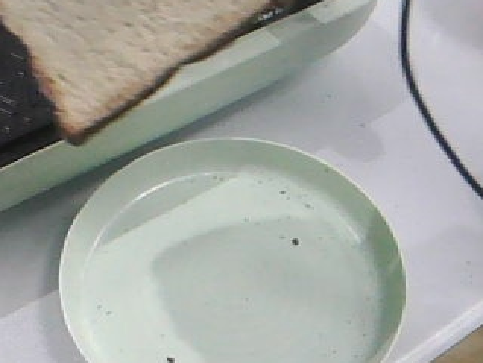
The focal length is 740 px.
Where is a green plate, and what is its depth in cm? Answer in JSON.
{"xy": [233, 281], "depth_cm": 41.0}
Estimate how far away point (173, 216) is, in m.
0.431
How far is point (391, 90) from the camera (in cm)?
50.2
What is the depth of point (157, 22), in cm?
29.9
